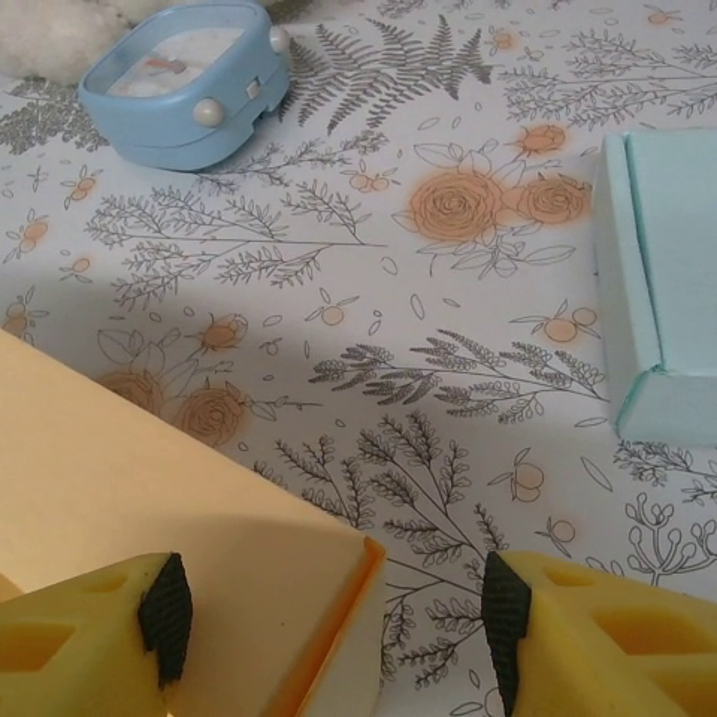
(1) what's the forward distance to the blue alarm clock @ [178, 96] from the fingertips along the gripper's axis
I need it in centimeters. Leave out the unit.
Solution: 21.4
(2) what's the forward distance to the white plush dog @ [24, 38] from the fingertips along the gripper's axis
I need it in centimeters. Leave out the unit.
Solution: 31.2
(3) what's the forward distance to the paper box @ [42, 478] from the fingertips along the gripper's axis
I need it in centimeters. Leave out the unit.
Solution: 2.4
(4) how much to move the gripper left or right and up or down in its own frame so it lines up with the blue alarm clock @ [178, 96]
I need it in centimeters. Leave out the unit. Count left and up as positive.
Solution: +6.7, +6.8
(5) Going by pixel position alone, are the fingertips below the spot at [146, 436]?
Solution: yes
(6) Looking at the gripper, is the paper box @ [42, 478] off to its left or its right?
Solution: left
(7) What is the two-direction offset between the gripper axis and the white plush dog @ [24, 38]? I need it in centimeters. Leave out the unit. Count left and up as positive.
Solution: +17.5, +9.8
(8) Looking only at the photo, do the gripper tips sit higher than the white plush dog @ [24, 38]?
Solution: no
